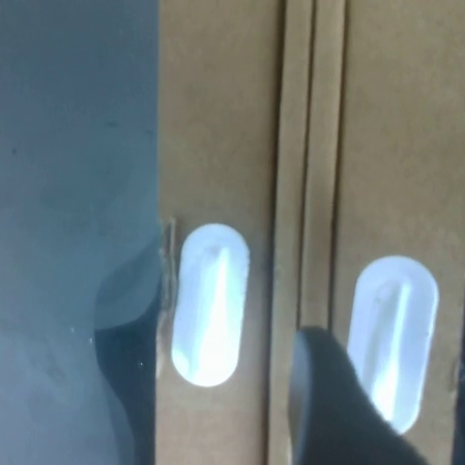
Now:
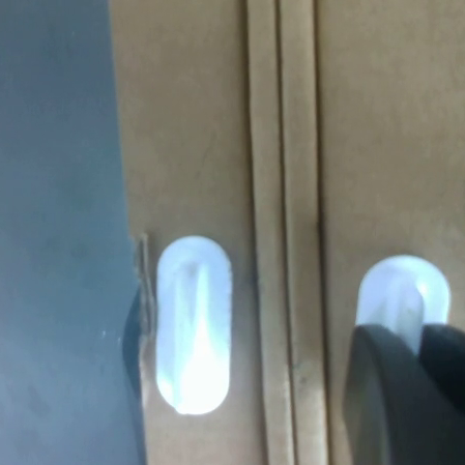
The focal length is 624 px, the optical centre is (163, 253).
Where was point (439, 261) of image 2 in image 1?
[436, 263]
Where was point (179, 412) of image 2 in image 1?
[190, 384]
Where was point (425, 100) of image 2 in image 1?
[435, 118]
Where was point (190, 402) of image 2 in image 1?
[200, 375]
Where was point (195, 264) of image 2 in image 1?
[217, 249]
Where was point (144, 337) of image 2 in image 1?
[163, 313]
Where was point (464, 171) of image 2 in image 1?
[464, 183]
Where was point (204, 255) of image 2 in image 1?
[226, 241]
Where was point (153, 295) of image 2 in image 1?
[176, 275]
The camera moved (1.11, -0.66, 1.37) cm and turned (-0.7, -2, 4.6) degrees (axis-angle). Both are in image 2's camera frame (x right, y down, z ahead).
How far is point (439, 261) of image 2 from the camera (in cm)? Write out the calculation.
Same point in image 1: (436, 263)
Lens distortion: small
With the camera's turn undone = (436, 263) rotated by (0.7, 2, -4.6) degrees = (462, 232)
Parallax in y = 232 − 261 = -29 px
Pixels from centre = 232 − 253 = -21 px
Depth = (focal length × move down − pixels from centre × move ahead) ÷ parallax = (624 × (-0.66) − (-21) × 1.37) ÷ (-29) = (-411.84 − (-28.77)) ÷ (-29) = -383.07 ÷ (-29) = 13.2 cm
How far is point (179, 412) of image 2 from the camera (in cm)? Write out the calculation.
Same point in image 1: (190, 384)
Lens distortion: small
With the camera's turn undone = (190, 384) rotated by (0.7, 2, -4.6) degrees = (222, 373)
Parallax in x = 222 − 179 = 43 px
Pixels from centre = 222 − 163 = 59 px
Depth = (focal length × move right − pixels from centre × move ahead) ÷ parallax = (624 × 1.11 − 59 × 1.37) ÷ 43 = (692.64 − 80.83) ÷ 43 = 611.81 ÷ 43 = 14.2 cm
